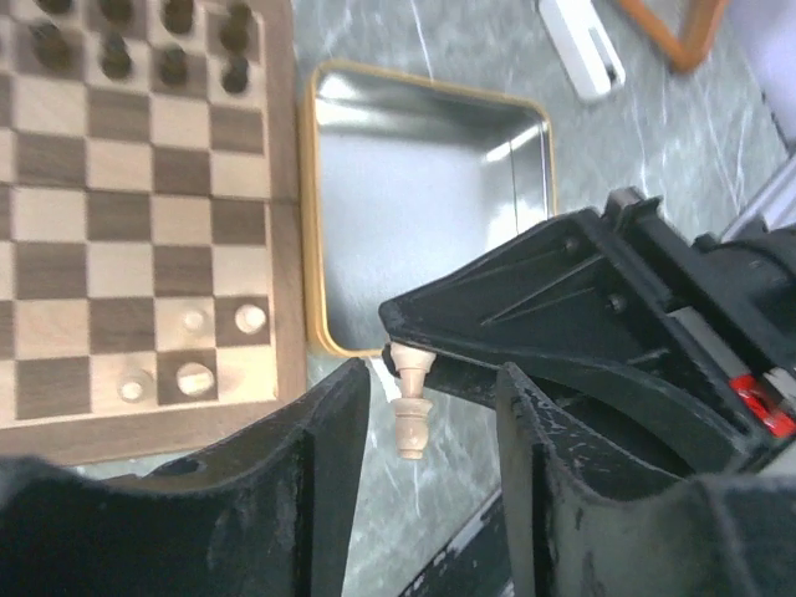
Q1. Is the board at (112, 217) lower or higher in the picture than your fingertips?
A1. Higher.

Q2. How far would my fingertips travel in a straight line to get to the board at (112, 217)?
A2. 0.235 meters.

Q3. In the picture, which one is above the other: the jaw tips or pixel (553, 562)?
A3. The jaw tips.

